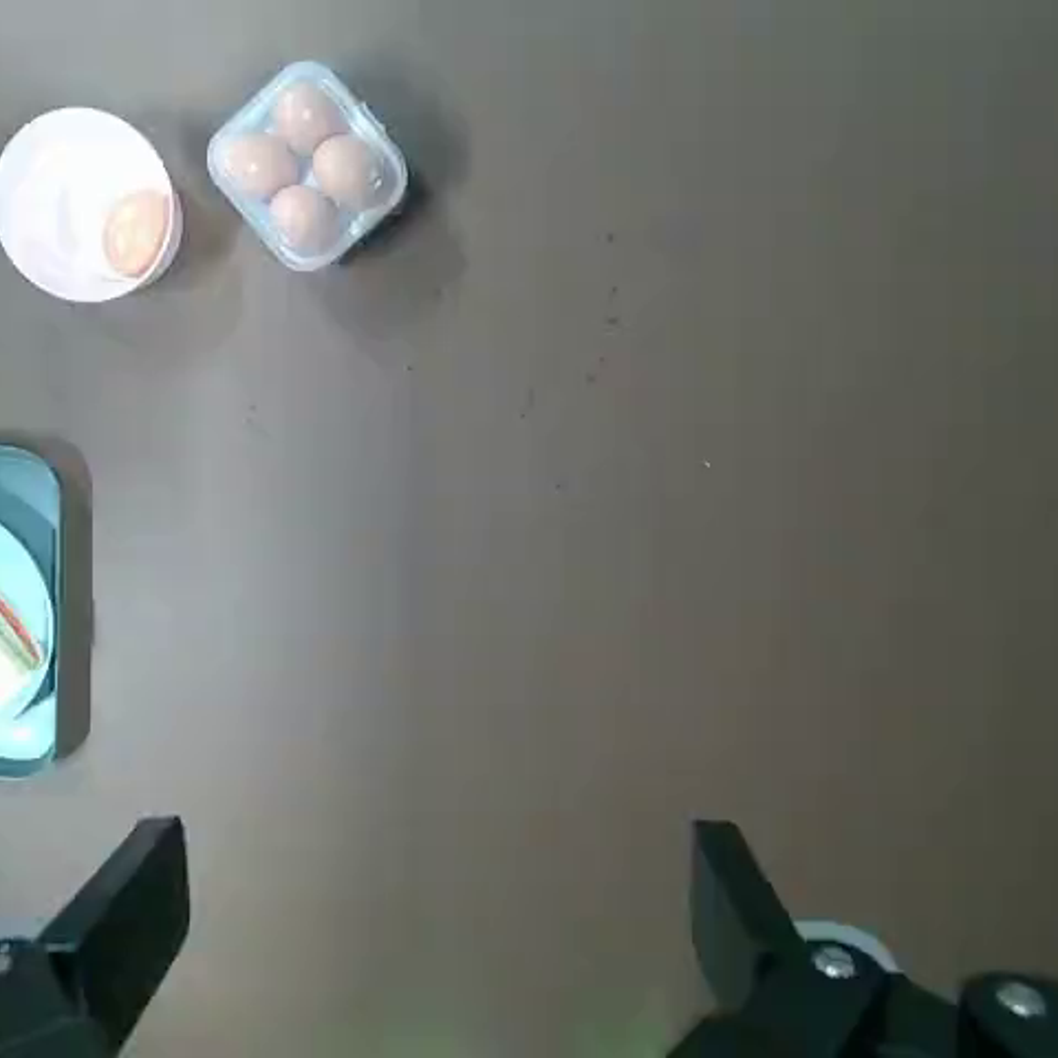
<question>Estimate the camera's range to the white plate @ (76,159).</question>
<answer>564 mm</answer>
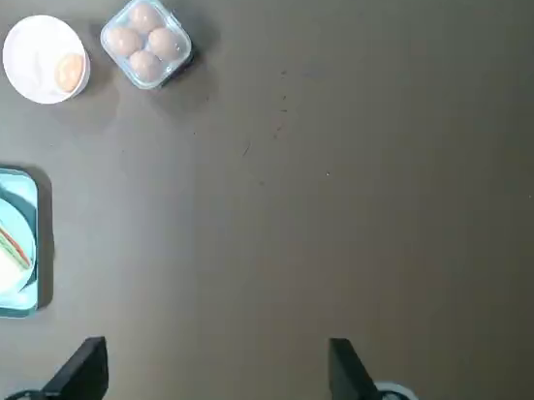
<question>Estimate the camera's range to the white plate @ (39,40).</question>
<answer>547 mm</answer>
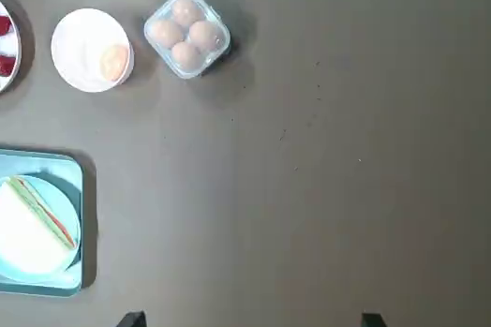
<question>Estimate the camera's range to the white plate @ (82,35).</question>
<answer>558 mm</answer>
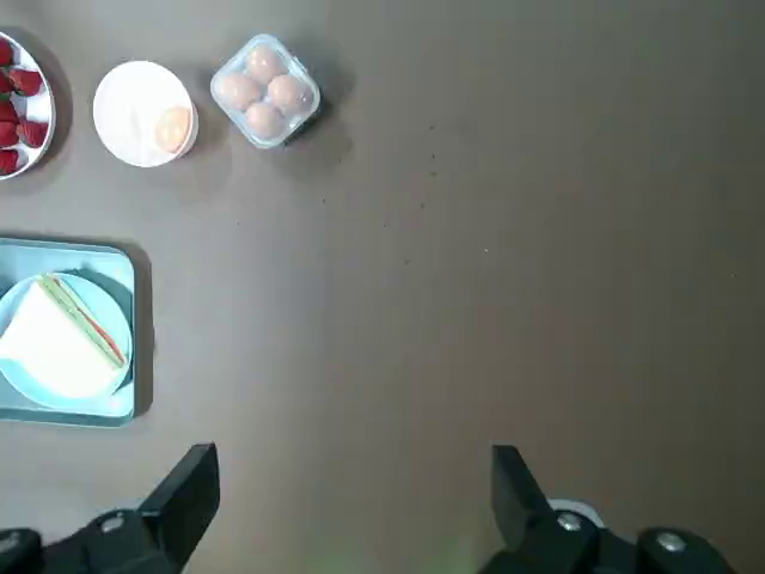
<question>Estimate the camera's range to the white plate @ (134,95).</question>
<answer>562 mm</answer>
